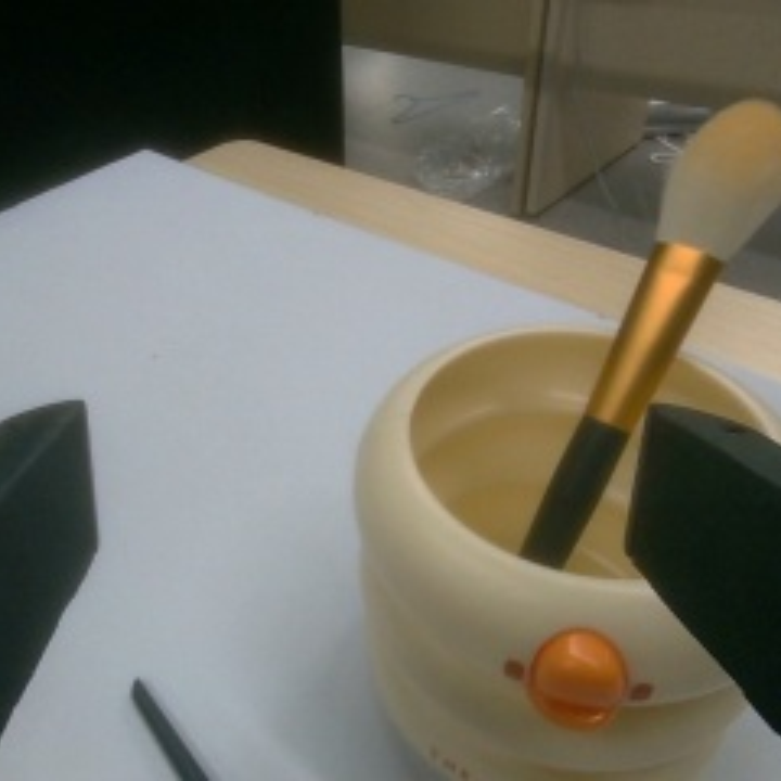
Determine the distance from the cream holder near (506, 711) to the gold ferrule near (681, 271). Give it in m. Tell me briefly. I get 0.107 m.
need width of the gold ferrule near (681, 271)
Give it in m. Tell me briefly. Somewhere near 0.014 m.
The gold ferrule near (681, 271) length in m? Tell me briefly. close to 0.044 m
